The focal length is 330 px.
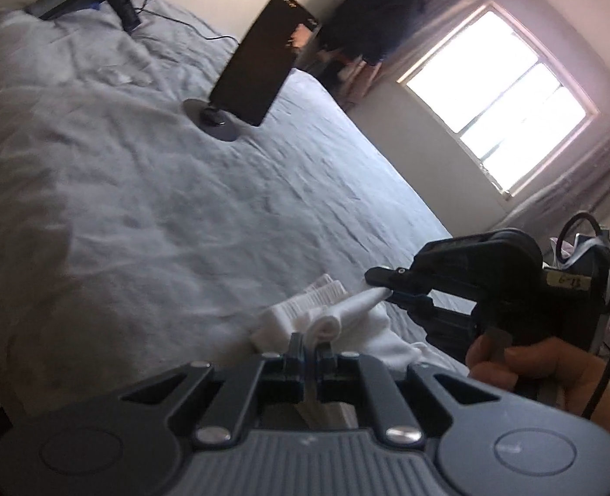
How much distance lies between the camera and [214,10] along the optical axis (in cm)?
152.2

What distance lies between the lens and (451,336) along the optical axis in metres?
0.229

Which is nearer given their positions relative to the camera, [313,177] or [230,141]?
[230,141]

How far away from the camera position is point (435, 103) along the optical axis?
2.508 meters

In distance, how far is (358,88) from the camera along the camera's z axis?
8.150 ft

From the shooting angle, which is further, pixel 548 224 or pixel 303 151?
pixel 548 224

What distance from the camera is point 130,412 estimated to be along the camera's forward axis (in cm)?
6.0

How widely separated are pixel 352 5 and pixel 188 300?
2.800m

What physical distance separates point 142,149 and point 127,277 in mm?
131

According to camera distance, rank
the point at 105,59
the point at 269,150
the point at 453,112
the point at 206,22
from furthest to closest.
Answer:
1. the point at 453,112
2. the point at 206,22
3. the point at 269,150
4. the point at 105,59

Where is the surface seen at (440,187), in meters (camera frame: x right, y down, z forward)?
(1.123, -0.510, 2.516)

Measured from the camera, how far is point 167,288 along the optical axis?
0.539 ft

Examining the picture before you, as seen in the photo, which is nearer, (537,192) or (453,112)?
(537,192)

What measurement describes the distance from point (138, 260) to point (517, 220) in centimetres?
265.8

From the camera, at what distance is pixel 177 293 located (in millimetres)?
167

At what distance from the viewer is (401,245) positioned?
62.6 centimetres

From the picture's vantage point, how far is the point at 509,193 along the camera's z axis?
232.4 centimetres

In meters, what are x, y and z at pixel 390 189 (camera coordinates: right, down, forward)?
(0.269, -0.187, 0.996)

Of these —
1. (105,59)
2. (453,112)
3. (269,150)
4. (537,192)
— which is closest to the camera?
(105,59)

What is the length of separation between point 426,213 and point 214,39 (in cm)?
107.1

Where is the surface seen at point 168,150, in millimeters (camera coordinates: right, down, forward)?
(-119, -87, 259)

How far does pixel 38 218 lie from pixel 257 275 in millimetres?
154

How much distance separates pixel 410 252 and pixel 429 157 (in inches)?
86.02
